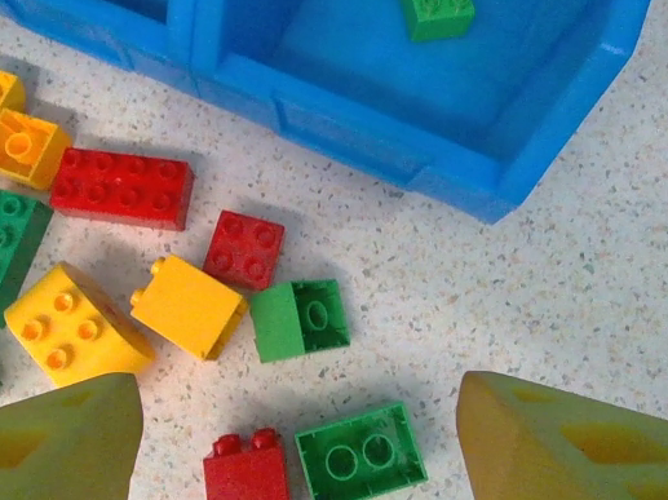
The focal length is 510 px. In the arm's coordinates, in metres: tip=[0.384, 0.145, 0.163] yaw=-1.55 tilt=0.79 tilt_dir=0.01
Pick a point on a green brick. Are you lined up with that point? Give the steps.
Green brick: pixel (359, 458)
Spot straight below the gripper: (296, 389)
Offset right in the image ≈ 0.025 m
Offset up in the image ≈ -0.027 m
Image right, in the arm's axes = (cos(yaw), sin(yaw)) = (cos(-1.55), sin(-1.55)) = (0.021, -1.000)
Image up, in the arm's axes = (-sin(yaw), cos(yaw)) = (1.000, 0.021)
Move = offset right × image right + offset up × image up = 0.025 × (0.021, -1.000) + (-0.027) × (1.000, 0.021) = (-0.026, -0.026) m
Target = tip + move = (0.384, 0.145) + (-0.026, -0.026) = (0.358, 0.119) m
Distance to move = √((-0.026)² + (-0.026)²) = 0.037 m
Lined up (within 0.02 m)? 0.037 ≥ 0.02, so no
